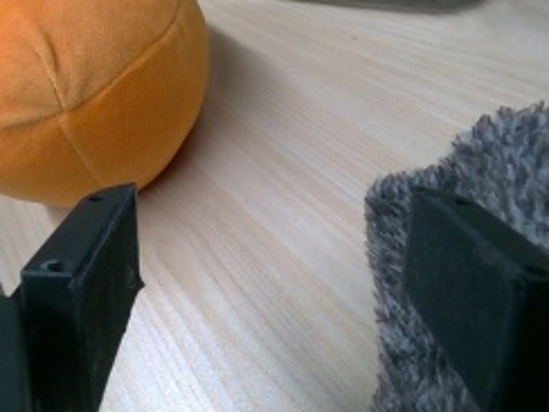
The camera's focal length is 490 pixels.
distance from camera to the spot at pixel (455, 397) - 10.7 cm
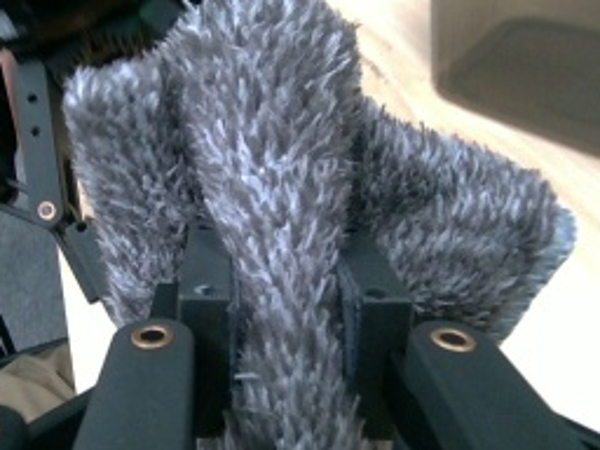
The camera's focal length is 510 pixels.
distance from camera to the spot at pixel (200, 174) - 8.0 cm
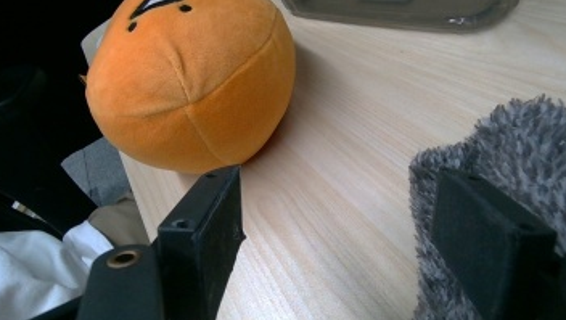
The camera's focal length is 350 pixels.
distance from camera to the spot at pixel (381, 81) - 21.9 cm
